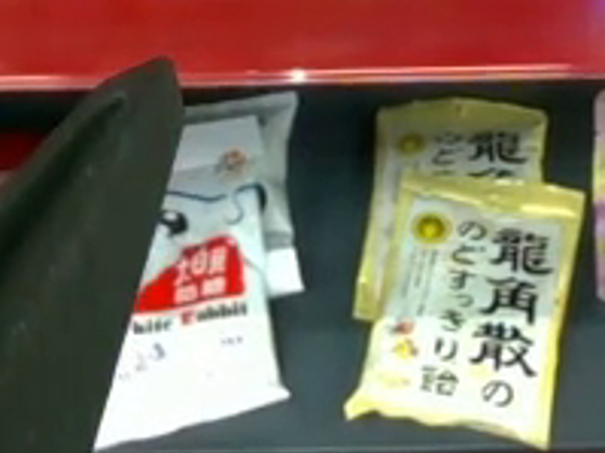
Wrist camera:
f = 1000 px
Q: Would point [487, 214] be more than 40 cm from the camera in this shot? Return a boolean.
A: true
